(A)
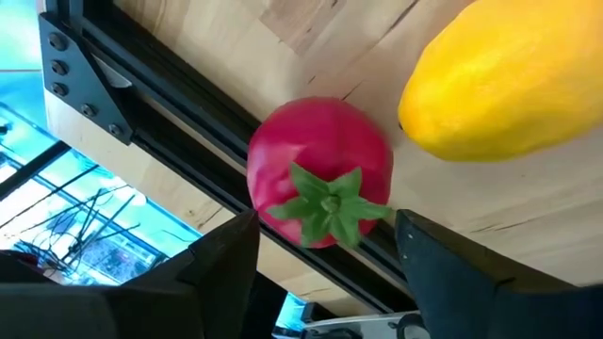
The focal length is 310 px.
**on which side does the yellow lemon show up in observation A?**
right

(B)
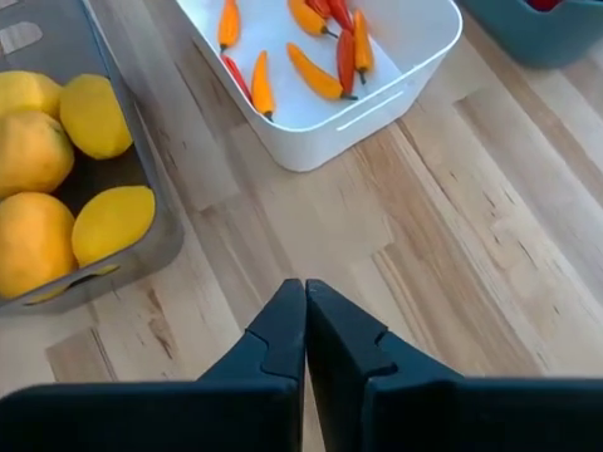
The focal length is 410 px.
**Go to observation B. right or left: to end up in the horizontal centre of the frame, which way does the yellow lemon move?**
right

